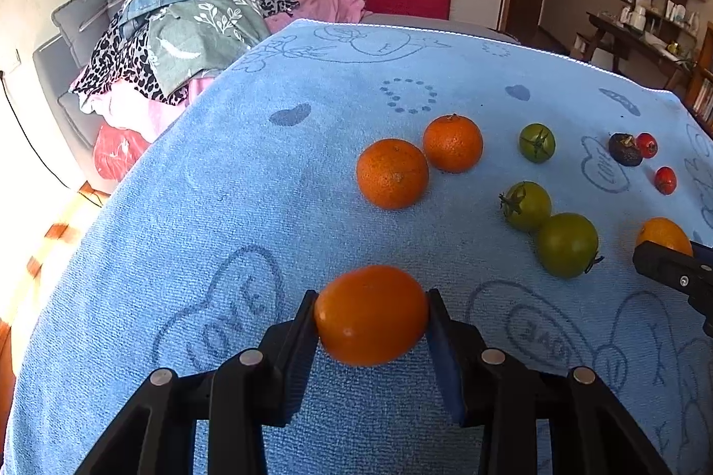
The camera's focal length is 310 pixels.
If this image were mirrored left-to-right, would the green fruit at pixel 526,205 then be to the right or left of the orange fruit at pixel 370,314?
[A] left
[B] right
A
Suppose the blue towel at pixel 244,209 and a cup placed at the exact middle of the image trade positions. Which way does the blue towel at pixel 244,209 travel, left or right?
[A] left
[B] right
B
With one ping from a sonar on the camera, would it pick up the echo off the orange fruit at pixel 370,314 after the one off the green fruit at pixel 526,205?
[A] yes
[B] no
B
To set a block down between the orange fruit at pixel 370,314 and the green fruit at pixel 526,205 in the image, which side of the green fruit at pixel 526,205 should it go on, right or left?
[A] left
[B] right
A
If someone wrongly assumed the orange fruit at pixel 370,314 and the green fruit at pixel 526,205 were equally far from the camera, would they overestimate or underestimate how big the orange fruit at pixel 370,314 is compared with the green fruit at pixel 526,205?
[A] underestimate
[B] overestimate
B
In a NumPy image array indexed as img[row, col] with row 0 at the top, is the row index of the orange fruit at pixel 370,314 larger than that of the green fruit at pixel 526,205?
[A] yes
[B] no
A
